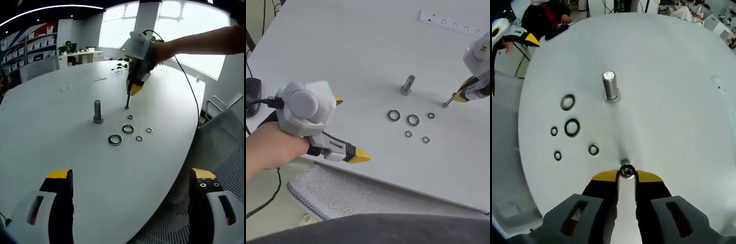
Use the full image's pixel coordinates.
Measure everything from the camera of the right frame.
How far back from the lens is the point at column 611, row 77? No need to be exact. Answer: 136 millimetres
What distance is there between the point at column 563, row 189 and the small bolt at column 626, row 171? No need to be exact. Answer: 147 millimetres
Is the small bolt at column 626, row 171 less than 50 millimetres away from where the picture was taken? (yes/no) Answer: No
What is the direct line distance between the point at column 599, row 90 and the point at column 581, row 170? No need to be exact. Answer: 154 millimetres
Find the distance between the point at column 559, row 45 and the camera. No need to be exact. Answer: 262 millimetres
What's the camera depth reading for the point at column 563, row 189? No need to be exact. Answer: 166 millimetres
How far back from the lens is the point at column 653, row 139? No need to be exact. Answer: 177 millimetres
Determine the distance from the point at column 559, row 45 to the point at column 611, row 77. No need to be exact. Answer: 300 millimetres
